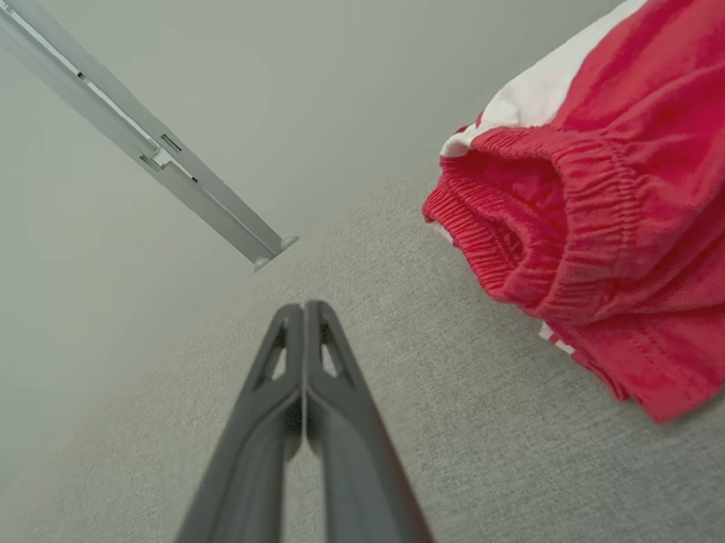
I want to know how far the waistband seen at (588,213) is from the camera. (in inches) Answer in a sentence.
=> It's 6.0 in away.
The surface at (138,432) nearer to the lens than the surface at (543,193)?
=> no
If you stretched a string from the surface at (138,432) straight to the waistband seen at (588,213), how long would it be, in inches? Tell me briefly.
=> Somewhere around 15.9 in.
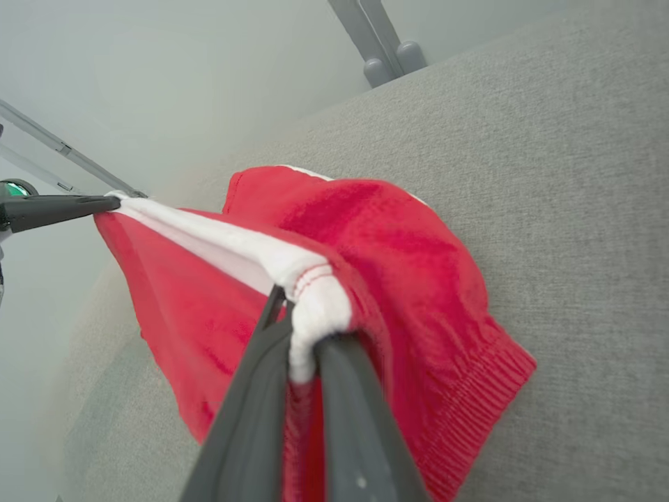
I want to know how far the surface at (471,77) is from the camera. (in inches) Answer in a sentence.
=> It's 11.0 in away.
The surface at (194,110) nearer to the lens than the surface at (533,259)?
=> no
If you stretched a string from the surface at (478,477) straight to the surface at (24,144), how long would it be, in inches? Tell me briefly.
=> Somewhere around 54.2 in.
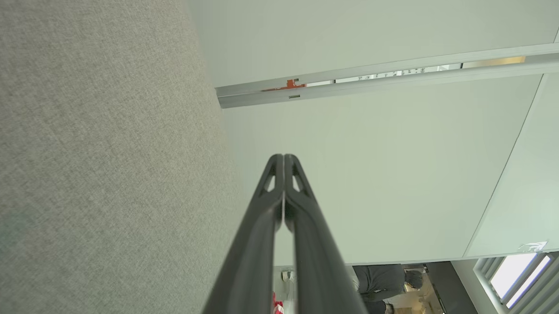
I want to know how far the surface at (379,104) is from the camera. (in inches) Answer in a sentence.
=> It's 28.8 in away.
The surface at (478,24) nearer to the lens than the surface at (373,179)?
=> yes
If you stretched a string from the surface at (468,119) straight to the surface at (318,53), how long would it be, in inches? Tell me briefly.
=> Somewhere around 20.9 in.
